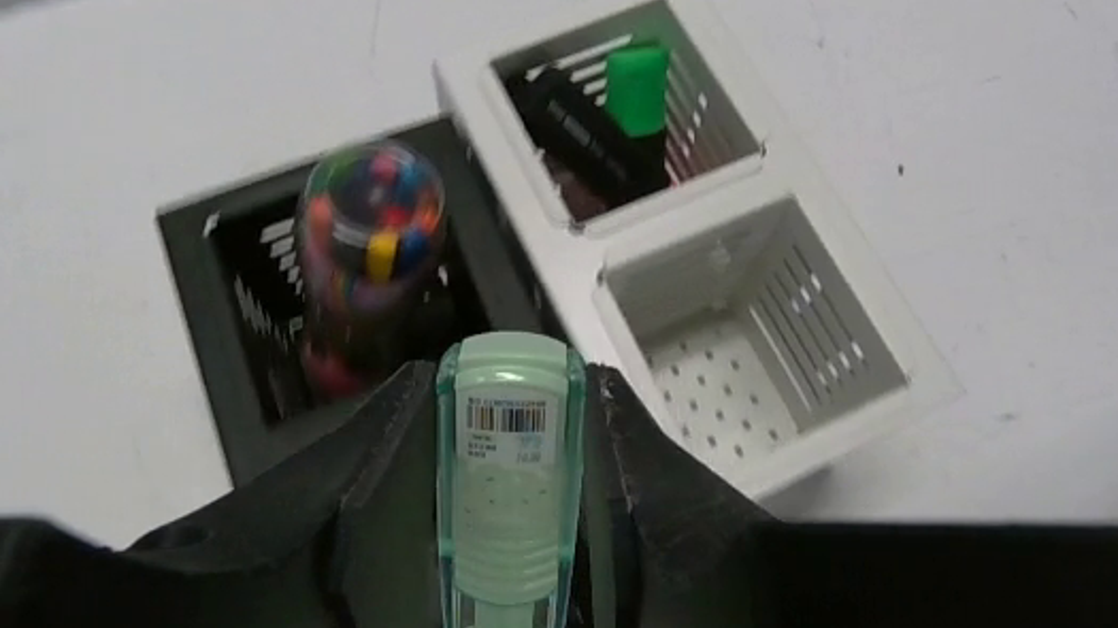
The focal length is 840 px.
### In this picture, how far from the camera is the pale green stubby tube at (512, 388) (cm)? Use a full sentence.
The range from the camera to the pale green stubby tube at (512, 388) is 13.9 cm.

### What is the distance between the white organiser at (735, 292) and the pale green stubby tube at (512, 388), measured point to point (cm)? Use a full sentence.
In the real scene, the white organiser at (735, 292) and the pale green stubby tube at (512, 388) are separated by 24.9 cm, point to point.

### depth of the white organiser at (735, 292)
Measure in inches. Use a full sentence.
The range from the camera to the white organiser at (735, 292) is 14.6 in.

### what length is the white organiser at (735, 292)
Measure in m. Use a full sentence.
Judging from the image, the white organiser at (735, 292) is about 0.182 m long.

